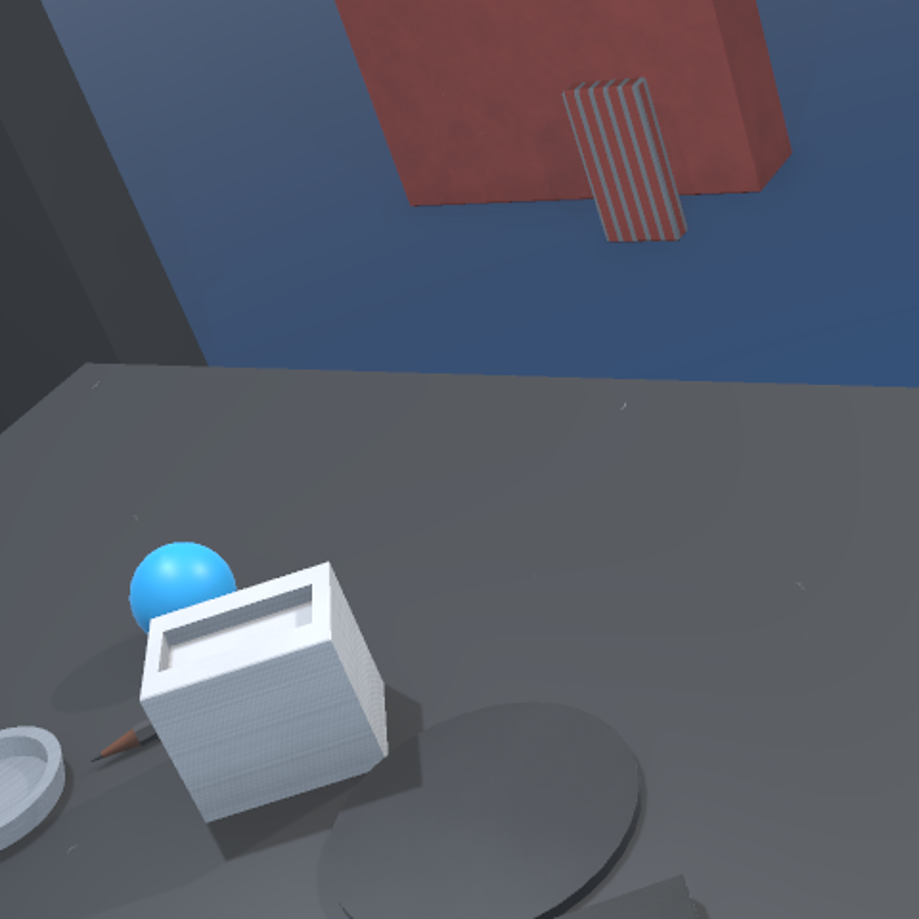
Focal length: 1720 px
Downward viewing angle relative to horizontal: 29 degrees
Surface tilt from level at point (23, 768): 0 degrees
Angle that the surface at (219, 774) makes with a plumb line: 0 degrees
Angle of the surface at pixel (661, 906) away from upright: 90 degrees
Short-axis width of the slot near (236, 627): 2 cm
